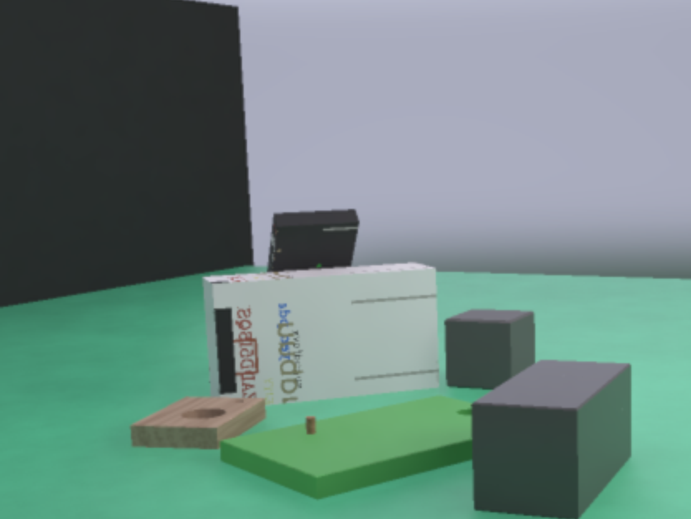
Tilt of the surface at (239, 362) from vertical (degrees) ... 0
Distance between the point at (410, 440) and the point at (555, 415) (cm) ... 12
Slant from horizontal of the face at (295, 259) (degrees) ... 50
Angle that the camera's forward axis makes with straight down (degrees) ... 84
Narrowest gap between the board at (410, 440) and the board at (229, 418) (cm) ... 2
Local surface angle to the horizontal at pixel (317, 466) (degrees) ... 1
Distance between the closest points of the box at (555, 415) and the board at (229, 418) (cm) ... 16
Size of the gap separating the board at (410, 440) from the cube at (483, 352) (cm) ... 7
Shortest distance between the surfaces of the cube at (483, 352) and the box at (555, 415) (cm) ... 14
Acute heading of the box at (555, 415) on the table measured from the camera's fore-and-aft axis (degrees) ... 27
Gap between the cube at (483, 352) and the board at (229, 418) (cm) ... 13
